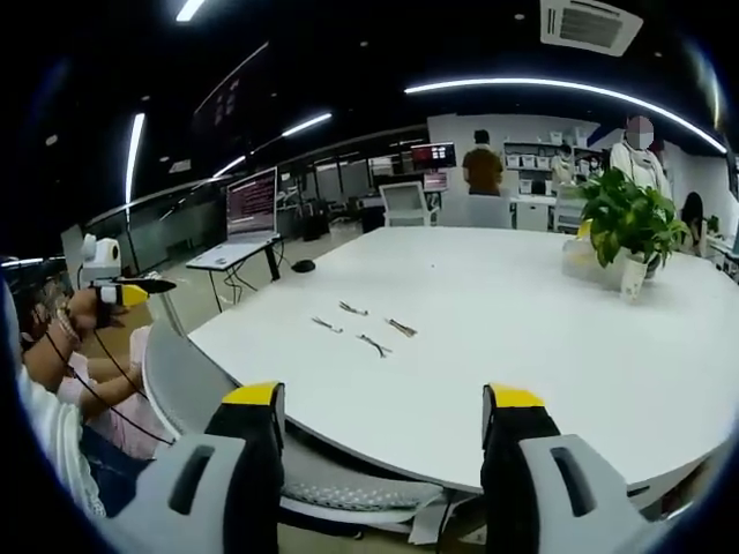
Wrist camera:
more distant of the surface at (547, 150) / the surface at (359, 335): surface at (547, 150)
more distant of the surface at (315, 248) / the white table at (554, 335): surface at (315, 248)
the surface at (401, 377) distance from viewpoint (m): 0.35
line length the surface at (401, 377) to the surface at (315, 248) (m): 4.21
dist the white table at (554, 335) to the surface at (359, 335) (m): 0.38
distance from camera to the surface at (181, 278) (m): 3.59
range the surface at (199, 216) to the surface at (233, 185) (m): 5.43
nearest pick (the surface at (199, 216), the surface at (233, 185)): surface at (233, 185)
